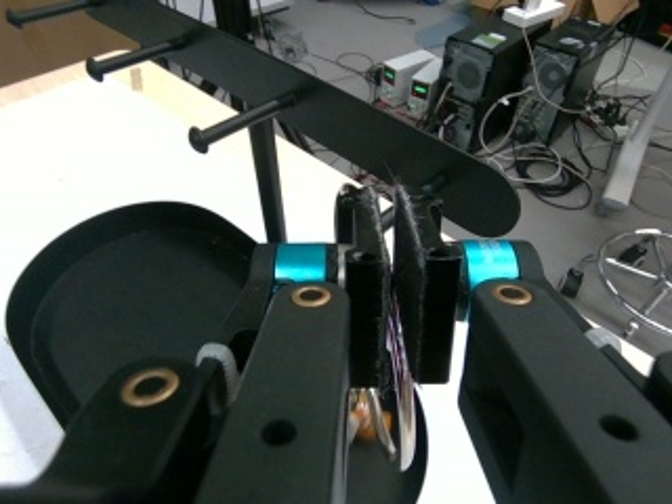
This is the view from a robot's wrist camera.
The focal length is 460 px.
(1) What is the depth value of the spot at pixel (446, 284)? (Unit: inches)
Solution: 3.3 inches or so.
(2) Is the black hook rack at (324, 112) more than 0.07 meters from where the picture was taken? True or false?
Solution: True
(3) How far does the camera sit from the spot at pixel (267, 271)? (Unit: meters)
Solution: Its depth is about 0.090 meters.
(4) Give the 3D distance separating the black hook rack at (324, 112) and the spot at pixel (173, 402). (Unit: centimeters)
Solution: Roughly 12.4 centimeters.
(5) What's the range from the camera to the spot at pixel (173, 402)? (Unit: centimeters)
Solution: It's about 5.6 centimeters away.
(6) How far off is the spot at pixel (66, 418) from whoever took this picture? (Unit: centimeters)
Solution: 25.3 centimeters from the camera.
